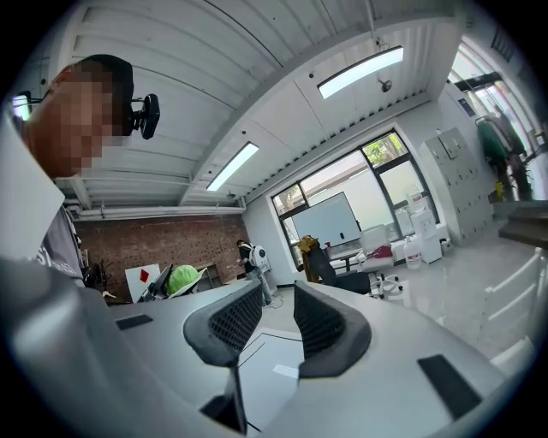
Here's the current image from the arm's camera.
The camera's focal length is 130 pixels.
Can you tell how far the point at (162, 155) is from the camera?
=> Approximately 4.5 ft.
Measure the point at (162, 155) to the point at (291, 304), straight line.
=> Just about 10.9 ft.
Which one is less deep in the scene, the point at (217, 240) or the point at (187, 253)?
=> That's the point at (187, 253).
How far is the point at (352, 196) from where the picture was taken?
=> The point at (352, 196) sits about 8.3 ft away.
Work out how far the point at (291, 304) is from the camera's viewpoint.
=> 7.5 ft or so.
